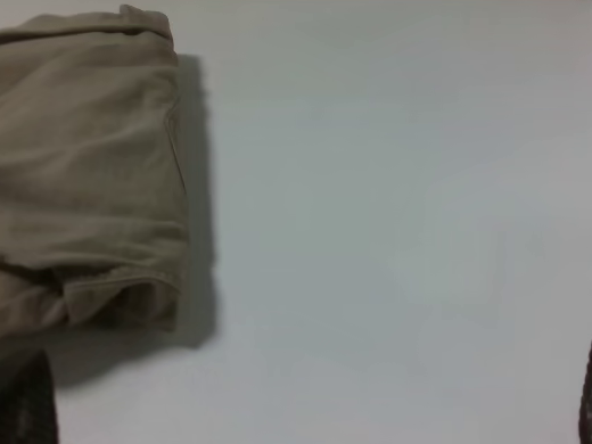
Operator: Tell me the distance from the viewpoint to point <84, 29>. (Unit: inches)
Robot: Approximately 21.0 in.
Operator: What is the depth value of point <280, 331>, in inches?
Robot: Around 17.1 in.
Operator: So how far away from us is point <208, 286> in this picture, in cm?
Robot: About 45.4 cm.
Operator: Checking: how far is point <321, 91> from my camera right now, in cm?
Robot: Looks like 58.1 cm.
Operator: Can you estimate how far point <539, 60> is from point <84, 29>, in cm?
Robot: Somewhere around 38.7 cm.
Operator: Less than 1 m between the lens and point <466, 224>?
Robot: Yes.
